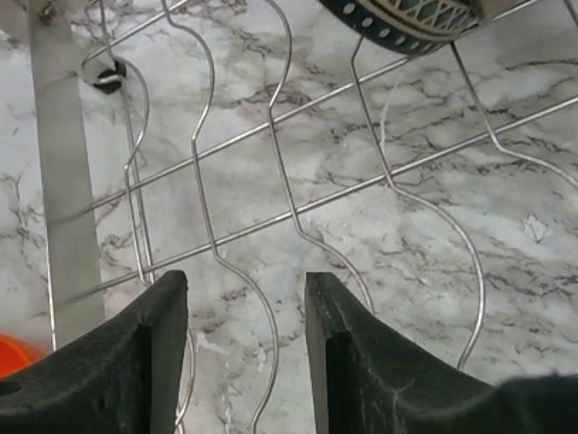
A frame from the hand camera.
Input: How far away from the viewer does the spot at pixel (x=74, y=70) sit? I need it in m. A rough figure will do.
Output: roughly 0.29 m
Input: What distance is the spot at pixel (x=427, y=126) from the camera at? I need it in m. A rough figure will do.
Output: roughly 0.25 m
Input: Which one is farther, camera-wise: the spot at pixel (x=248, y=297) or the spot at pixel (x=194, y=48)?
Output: the spot at pixel (x=194, y=48)
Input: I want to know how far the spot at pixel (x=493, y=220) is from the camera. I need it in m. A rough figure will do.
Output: roughly 0.23 m
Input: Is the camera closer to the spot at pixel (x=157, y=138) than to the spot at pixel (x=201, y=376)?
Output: no
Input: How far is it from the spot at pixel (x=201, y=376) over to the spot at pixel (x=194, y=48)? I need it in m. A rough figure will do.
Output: roughly 0.18 m
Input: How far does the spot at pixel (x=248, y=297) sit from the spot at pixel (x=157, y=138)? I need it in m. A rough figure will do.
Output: roughly 0.11 m
